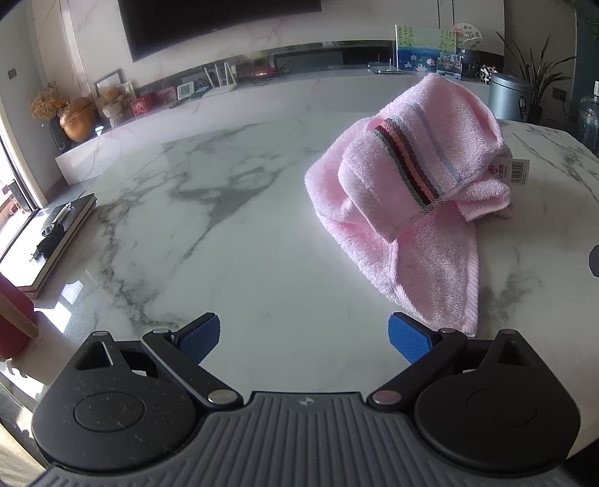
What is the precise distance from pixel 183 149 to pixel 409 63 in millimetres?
1455

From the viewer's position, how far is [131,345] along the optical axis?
0.088 metres

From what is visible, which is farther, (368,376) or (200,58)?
(200,58)

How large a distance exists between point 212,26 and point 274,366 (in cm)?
168.6

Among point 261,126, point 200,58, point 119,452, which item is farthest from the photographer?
point 200,58

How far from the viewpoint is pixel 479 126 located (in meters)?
0.188

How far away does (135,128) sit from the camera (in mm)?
1418

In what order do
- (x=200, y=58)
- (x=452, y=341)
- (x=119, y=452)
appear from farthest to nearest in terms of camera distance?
(x=200, y=58), (x=452, y=341), (x=119, y=452)

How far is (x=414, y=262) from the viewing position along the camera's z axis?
210 mm

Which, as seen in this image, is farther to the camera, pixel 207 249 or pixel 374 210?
pixel 207 249

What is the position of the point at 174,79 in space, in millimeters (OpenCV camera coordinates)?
(-844, -1097, 1427)

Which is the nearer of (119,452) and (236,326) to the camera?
(119,452)

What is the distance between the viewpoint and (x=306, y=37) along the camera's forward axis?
4.139 feet

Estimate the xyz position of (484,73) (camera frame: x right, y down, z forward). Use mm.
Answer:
(1042, -1021, 1129)

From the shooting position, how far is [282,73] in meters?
1.431

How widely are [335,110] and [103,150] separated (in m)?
1.601

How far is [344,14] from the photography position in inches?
44.93

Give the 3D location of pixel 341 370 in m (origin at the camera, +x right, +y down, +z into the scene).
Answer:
(0.023, 0.077, 0.166)

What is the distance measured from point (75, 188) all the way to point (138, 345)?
2.401m

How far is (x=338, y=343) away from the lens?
7.10 inches

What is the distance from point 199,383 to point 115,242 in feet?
1.058

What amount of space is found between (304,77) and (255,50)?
377 mm

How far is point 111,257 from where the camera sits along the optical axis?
0.281 m
